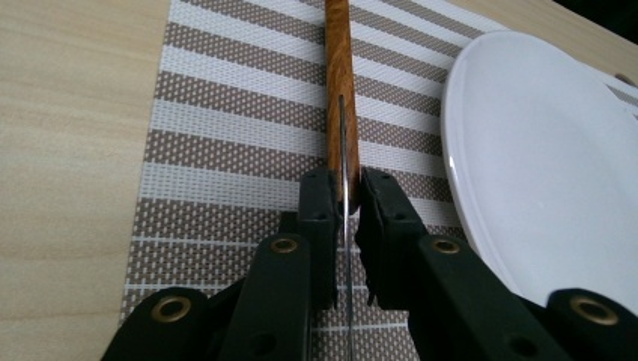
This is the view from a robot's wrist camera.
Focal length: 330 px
Where in the image can you see the brown wooden handle? Not visible? Then just say 'n/a'. column 340, row 83
Give the pixel coordinates of the white plate. Not visible? Then just say 'n/a'. column 542, row 151
From where this photo was taken, how far away is the striped placemat at column 226, row 151? Not visible? Then just say 'n/a'. 11.0 cm
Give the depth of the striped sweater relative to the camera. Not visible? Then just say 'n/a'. n/a
